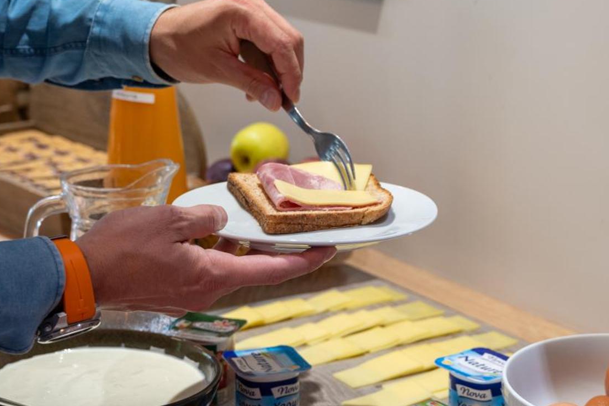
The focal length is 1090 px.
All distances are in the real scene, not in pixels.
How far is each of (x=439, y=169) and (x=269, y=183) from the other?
0.54 m

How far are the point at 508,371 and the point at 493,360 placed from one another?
109 mm

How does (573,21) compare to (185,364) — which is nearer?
(185,364)

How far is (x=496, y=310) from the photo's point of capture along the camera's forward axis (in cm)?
154

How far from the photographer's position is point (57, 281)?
85cm

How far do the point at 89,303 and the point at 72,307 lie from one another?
0.04 ft

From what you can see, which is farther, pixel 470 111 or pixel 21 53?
pixel 470 111

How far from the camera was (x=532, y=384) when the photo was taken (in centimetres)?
108

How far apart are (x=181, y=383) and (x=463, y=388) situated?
0.28m

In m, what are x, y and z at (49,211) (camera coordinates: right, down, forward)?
(-0.28, 0.01, 1.22)

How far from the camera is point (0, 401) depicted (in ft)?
3.22

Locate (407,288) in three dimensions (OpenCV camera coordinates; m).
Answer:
(0.15, 0.13, 1.62)

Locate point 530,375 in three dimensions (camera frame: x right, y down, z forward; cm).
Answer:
(23, 17, 108)

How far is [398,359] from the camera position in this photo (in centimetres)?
129

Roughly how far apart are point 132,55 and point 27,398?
40cm

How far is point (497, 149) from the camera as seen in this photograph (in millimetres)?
1525

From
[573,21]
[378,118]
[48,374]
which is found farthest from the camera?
[378,118]

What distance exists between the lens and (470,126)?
5.12ft

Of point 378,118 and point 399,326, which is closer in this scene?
point 399,326

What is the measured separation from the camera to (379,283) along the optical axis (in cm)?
156

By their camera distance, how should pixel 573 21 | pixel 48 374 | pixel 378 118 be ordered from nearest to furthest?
pixel 48 374 < pixel 573 21 < pixel 378 118

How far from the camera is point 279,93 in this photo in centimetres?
119

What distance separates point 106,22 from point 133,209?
384 millimetres
